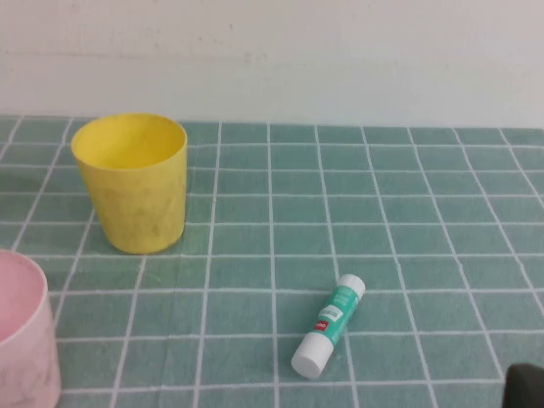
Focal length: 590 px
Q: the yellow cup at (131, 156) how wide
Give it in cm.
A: 7 centimetres
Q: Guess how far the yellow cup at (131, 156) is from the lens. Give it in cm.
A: 48 centimetres
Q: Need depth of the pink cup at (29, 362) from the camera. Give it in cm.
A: 32 centimetres
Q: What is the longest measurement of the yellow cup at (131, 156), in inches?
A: 4 inches
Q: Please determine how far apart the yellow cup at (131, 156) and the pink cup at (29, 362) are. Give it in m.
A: 0.21 metres
